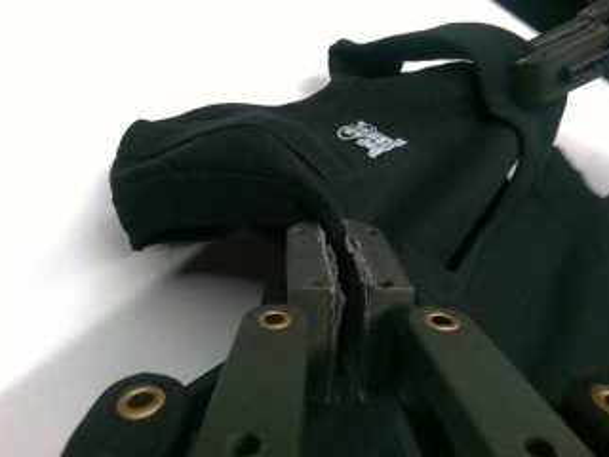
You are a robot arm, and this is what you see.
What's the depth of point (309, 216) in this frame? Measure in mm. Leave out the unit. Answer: 112
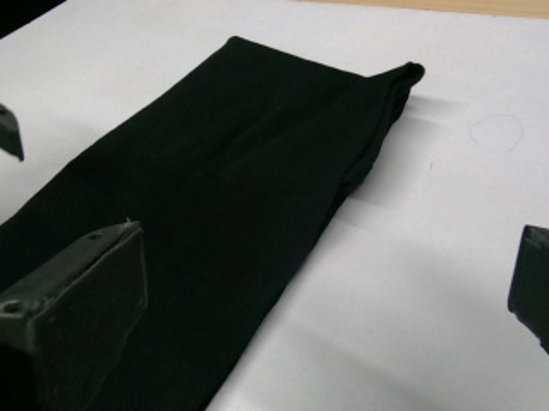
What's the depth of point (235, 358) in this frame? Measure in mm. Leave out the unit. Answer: 171
